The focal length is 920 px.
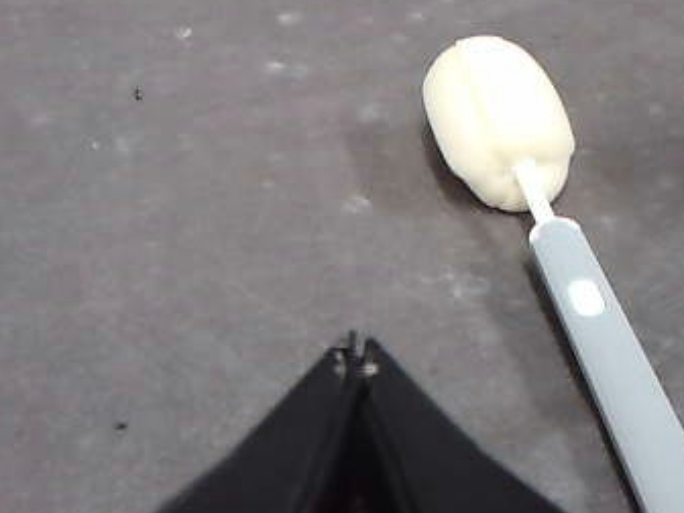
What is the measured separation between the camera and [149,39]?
0.554 m

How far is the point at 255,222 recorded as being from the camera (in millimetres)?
384

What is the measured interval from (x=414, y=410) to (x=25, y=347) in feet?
0.836

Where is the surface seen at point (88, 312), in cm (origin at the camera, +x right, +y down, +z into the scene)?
(-9.3, 2.0, 34.6)

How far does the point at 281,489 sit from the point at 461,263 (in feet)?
0.875

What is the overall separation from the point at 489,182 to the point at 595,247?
0.156 feet

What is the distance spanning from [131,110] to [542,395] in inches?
11.01

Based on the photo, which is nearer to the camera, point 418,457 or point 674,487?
point 418,457

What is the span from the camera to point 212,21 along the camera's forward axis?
57.1 centimetres

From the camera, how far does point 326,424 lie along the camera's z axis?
0.342ft

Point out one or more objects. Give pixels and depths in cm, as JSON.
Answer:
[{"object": "brush", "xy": [573, 283], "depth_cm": 30.3}]

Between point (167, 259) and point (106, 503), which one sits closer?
point (106, 503)

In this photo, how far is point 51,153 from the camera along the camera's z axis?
17.60 inches

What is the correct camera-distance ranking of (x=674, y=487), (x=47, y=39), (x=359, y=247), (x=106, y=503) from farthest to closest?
1. (x=47, y=39)
2. (x=359, y=247)
3. (x=106, y=503)
4. (x=674, y=487)

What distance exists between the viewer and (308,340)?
0.323m

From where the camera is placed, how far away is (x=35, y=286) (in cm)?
36.1

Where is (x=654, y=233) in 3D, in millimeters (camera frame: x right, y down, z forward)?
(121, -9, 357)

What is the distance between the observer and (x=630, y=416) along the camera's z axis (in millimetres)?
263
